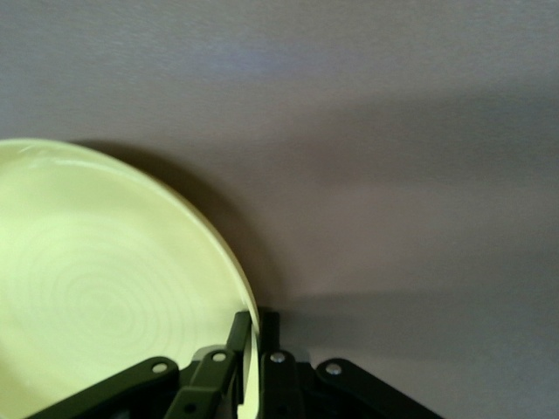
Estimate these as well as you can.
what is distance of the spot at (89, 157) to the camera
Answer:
14.4 cm
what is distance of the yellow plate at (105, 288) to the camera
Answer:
17.1 cm
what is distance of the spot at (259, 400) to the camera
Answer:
9.2 cm
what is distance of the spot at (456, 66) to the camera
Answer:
11.9 cm
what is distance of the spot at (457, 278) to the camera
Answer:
14.6 cm
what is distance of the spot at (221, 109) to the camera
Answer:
13.7 cm
